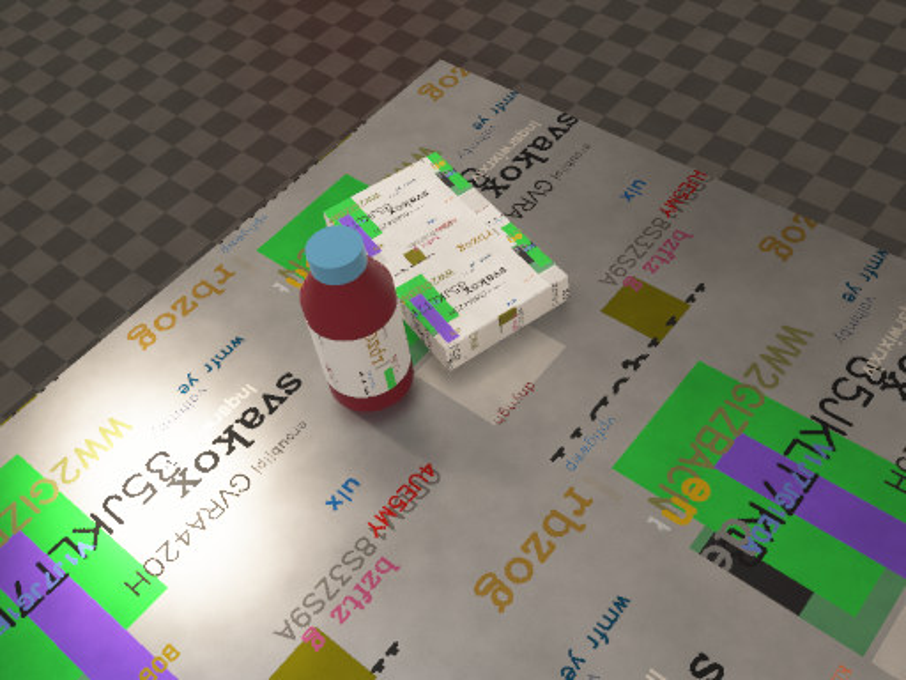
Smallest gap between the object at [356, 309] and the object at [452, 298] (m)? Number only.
0.013
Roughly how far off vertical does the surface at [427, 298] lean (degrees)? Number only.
90
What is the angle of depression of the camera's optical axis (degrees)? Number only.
52
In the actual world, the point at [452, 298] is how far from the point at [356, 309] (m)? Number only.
0.096
